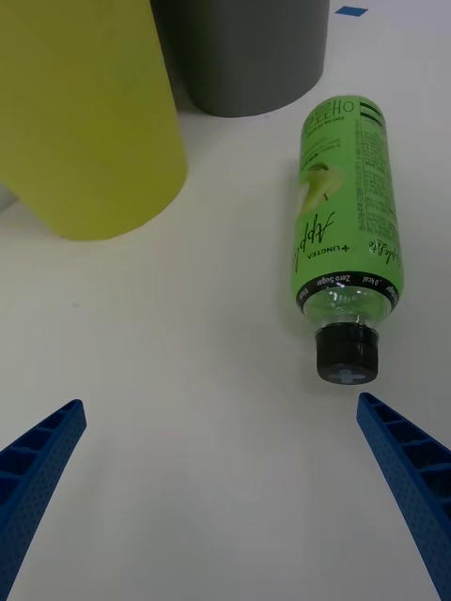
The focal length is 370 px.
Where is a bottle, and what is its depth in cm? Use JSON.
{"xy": [347, 255], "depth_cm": 18.9}
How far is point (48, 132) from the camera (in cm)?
24.1
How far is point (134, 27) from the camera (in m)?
0.239
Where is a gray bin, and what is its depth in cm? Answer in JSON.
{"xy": [221, 57], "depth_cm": 33.9}
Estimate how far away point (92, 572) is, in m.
0.191
